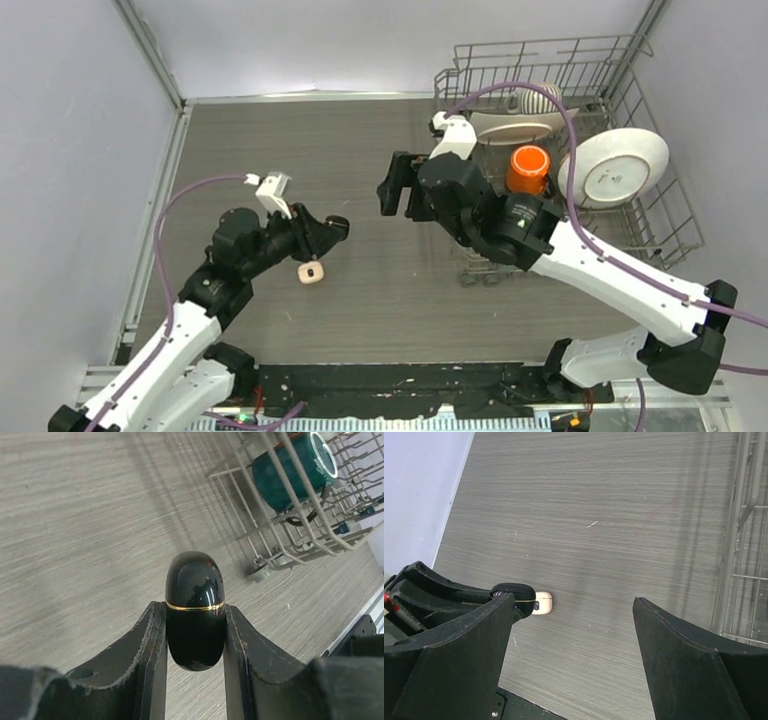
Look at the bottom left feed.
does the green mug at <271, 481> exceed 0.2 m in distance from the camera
yes
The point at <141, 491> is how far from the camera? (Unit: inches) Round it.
15 in
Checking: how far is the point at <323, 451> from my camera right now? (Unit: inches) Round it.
16 in
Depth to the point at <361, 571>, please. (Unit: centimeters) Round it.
66 cm
